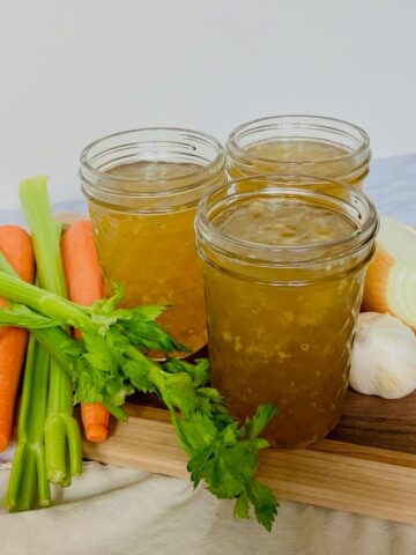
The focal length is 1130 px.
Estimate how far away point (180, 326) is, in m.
0.562
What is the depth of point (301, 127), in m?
0.578
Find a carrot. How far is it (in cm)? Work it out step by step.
Position in the image: (84, 294)
Endpoints: (78, 222), (96, 442)
Span in the image = sqrt((96 - 78)^2 + (442 - 222)^2) = 221 px
Real span ≈ 12.0 cm
Depth = focal length * real span / span in the image = 1130 * 12.0 / 221 = 61.4 cm
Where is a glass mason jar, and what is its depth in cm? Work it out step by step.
Position in the image: (283, 296)
Endpoints: (281, 176), (286, 446)
Span in the image = sqrt((286 - 281)^2 + (446 - 176)^2) = 270 px
Real span ≈ 11.4 cm
Depth = focal length * real span / span in the image = 1130 * 11.4 / 270 = 47.7 cm
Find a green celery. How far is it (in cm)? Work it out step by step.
Position in the image: (59, 379)
Endpoints: (38, 176), (66, 483)
Span in the image = sqrt((66 - 38)^2 + (483 - 176)^2) = 308 px
Real span ≈ 14.6 cm
Depth = focal length * real span / span in the image = 1130 * 14.6 / 308 = 53.6 cm
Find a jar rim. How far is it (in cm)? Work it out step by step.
Position in the image: (283, 250)
Endpoints: (195, 224), (378, 220)
Span in the image = sqrt((378 - 195)^2 + (224 - 220)^2) = 183 px
Real span ≈ 7.4 cm
Depth = focal length * real span / span in the image = 1130 * 7.4 / 183 = 45.7 cm
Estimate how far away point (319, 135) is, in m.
0.574
